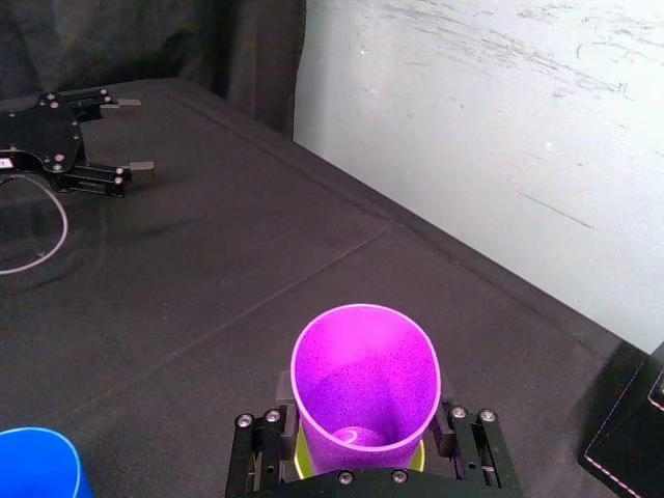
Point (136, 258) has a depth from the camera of 39.7 cm.
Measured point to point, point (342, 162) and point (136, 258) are 64.2 cm apart.
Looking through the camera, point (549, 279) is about 68.3 cm away.
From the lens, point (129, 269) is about 38.5 cm away.
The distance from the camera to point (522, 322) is 38.1 cm.
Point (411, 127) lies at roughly 77.7 cm from the camera.
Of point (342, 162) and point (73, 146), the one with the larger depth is point (342, 162).
